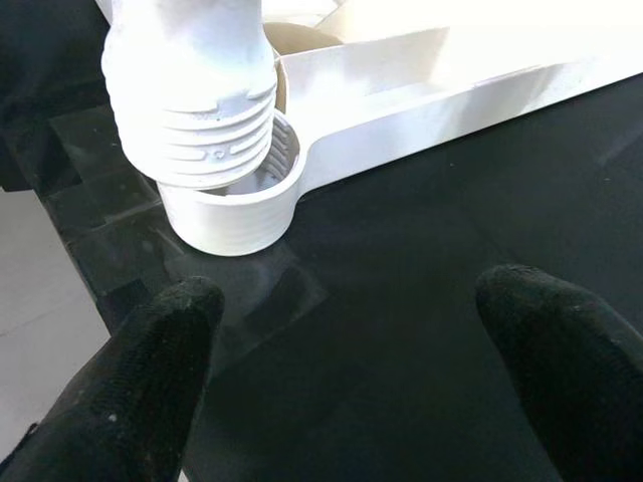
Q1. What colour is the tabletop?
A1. Black

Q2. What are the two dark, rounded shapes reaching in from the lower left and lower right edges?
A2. The gripper's fingers

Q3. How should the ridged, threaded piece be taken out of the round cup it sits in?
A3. Grip it gently and lift it upward

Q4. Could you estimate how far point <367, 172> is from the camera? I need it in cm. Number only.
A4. 29.2

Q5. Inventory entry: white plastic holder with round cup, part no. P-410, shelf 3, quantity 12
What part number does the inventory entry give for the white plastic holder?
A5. The part number given is P-410.

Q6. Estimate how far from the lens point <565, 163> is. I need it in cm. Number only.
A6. 35.5

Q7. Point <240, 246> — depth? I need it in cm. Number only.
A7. 22.8

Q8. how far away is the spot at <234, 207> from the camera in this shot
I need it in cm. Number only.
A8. 19.1

